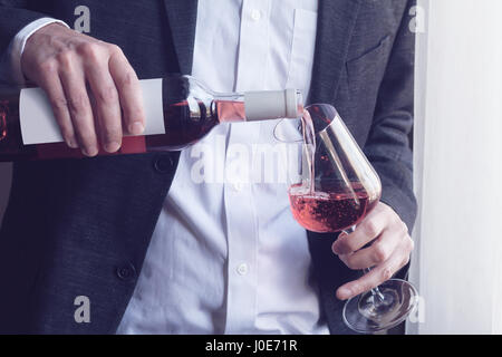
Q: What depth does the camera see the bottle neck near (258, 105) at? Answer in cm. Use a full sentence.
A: The bottle neck near (258, 105) appears at a camera distance of 71 centimetres.
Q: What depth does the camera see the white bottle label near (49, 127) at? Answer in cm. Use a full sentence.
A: The white bottle label near (49, 127) appears at a camera distance of 71 centimetres.
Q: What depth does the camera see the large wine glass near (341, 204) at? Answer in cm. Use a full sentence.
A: The large wine glass near (341, 204) appears at a camera distance of 81 centimetres.
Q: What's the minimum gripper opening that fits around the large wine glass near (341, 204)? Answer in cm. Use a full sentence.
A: The breadth of the large wine glass near (341, 204) is about 9 centimetres.
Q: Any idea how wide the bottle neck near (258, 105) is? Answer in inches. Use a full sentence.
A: The estimated width of the bottle neck near (258, 105) is 1 inch.
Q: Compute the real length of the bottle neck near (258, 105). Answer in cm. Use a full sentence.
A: The true length of the bottle neck near (258, 105), not its pixel size, is 8 centimetres.
